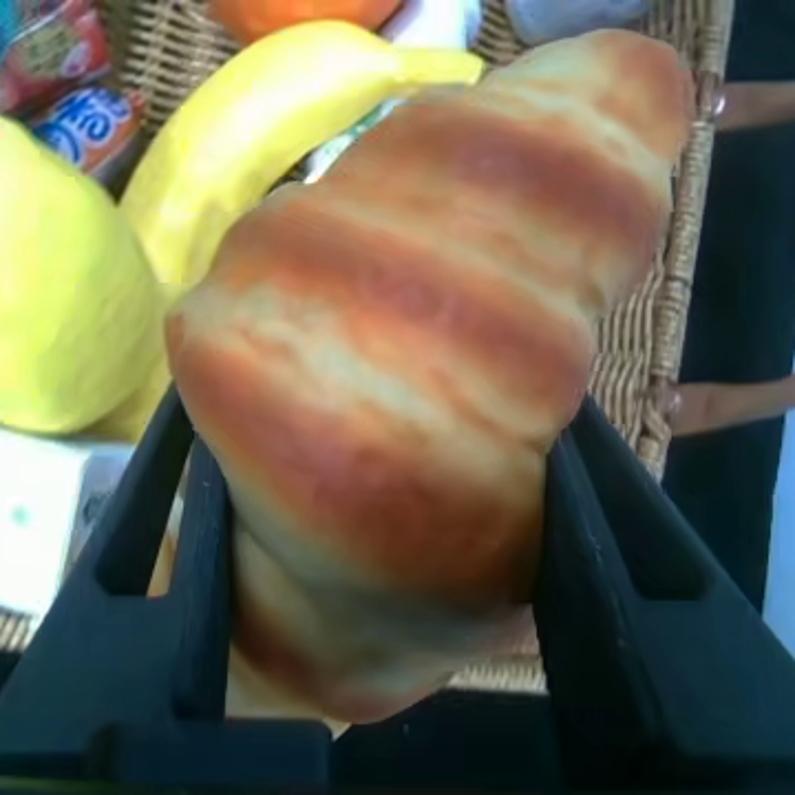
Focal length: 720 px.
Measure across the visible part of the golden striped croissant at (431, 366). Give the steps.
Physical size ≈ 5.3 cm
Edges: (204, 283), (570, 418)
Size in the image = √((570 - 204)² + (418 - 283)²) = 390 px
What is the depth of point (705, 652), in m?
0.071
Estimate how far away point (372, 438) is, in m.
0.085
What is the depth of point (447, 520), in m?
0.088
